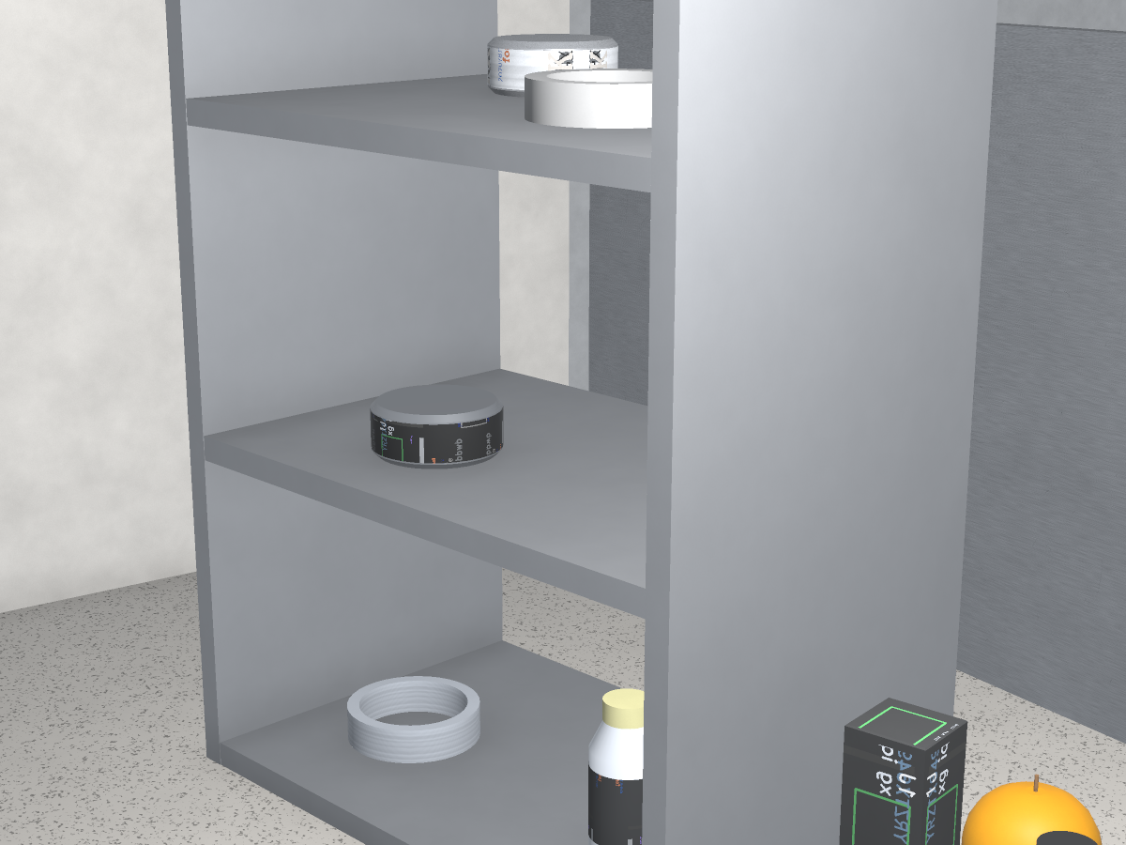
- the can seen at (436,426) depth from viewpoint: 115 centimetres
- estimated depth of the bottle seen at (616,771): 110 centimetres
- spatial distance the bottle seen at (616,771) to the can seen at (436,426): 24 centimetres
- pixel (559,53) z-depth: 117 centimetres
- d(pixel (72,266), pixel (824,697)): 79 centimetres
- camera-to-pixel (291,714) distance: 134 centimetres
- Distance (pixel (479,291), pixel (291,714)): 34 centimetres
